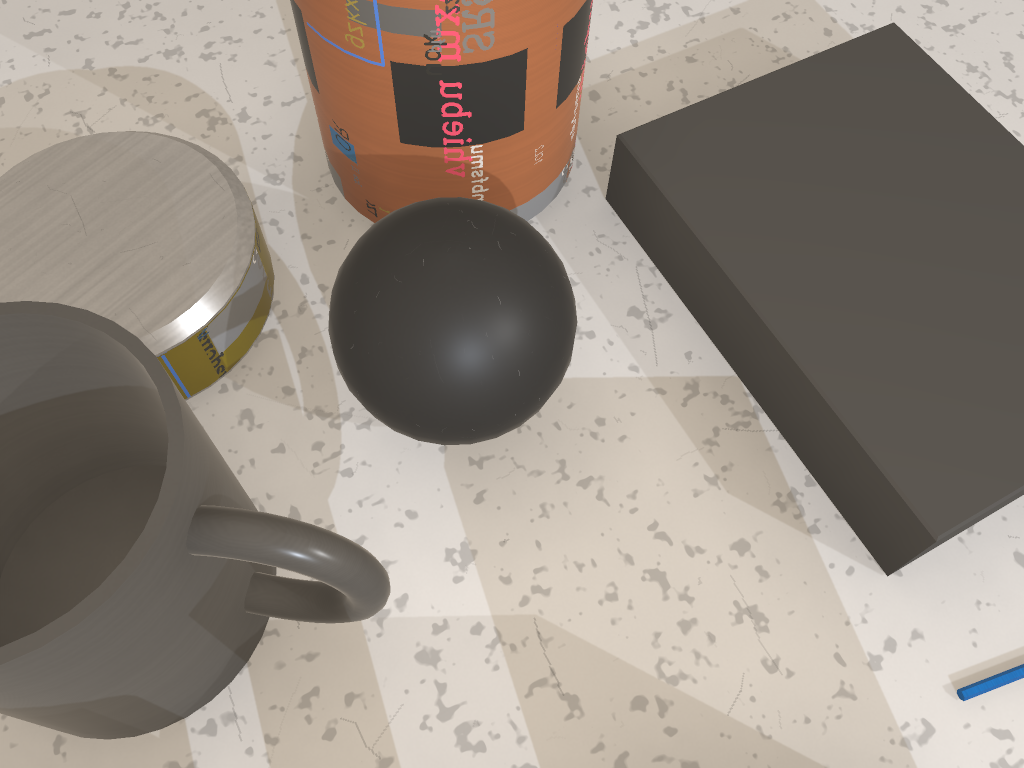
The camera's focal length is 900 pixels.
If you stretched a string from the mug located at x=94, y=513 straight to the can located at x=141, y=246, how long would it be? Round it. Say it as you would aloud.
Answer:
Three inches.
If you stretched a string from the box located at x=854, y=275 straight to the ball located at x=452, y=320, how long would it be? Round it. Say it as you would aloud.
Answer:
Five inches.
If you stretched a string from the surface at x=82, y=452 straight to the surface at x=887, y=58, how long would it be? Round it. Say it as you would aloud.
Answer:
Eleven inches.
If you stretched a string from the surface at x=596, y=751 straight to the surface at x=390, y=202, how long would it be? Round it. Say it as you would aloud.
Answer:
Seven inches.
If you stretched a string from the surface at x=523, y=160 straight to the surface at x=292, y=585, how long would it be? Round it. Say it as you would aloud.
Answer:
Five inches.
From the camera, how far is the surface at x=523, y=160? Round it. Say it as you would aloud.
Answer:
Ten inches.
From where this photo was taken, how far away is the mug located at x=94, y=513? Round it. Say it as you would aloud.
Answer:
Ten inches.
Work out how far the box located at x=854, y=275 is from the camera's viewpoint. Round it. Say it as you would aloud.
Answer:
Ten inches.
